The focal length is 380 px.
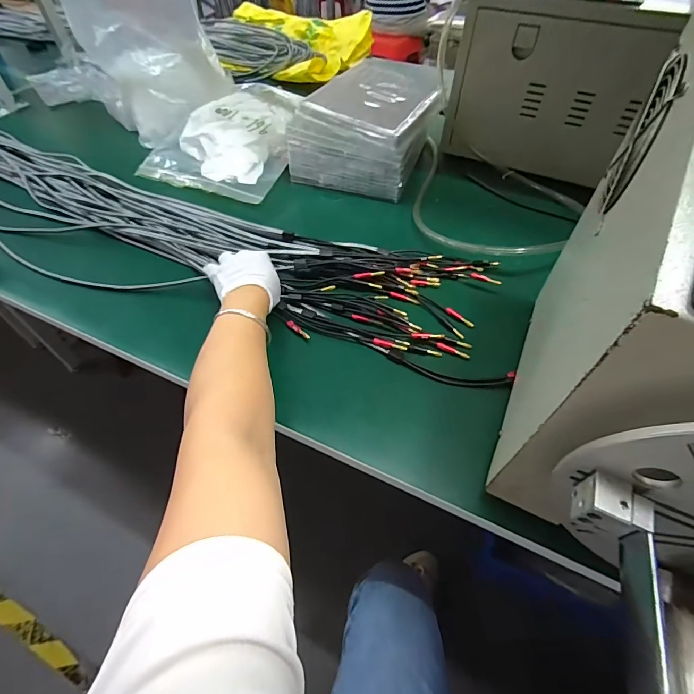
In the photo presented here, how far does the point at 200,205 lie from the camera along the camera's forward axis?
2.277ft

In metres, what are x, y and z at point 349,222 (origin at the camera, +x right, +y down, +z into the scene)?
(0.005, -0.231, 0.711)

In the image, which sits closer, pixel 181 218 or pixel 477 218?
pixel 181 218

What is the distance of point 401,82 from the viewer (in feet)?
2.64

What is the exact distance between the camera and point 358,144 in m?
0.67

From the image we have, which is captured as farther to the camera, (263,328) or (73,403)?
(73,403)

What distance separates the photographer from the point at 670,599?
0.26 meters

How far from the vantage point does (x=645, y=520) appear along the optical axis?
0.22m

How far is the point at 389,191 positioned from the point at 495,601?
87.1 cm

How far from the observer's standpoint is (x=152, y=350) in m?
0.71

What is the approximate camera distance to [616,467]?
0.749 ft

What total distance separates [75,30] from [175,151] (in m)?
0.24

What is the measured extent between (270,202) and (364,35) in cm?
86.9

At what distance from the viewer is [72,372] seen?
4.339ft

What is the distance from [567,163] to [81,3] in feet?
3.08

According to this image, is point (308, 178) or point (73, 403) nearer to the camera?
point (308, 178)

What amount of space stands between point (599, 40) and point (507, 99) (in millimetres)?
144

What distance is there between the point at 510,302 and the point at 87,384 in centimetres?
142.0

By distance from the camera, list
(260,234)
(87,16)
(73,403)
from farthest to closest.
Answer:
(73,403) → (87,16) → (260,234)

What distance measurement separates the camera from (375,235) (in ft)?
2.27

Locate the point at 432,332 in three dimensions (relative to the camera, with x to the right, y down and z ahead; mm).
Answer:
(116, -20, 516)

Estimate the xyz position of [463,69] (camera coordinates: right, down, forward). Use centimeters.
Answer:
(21.3, -50.9, 70.1)

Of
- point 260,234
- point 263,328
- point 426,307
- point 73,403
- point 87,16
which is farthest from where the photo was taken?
point 73,403
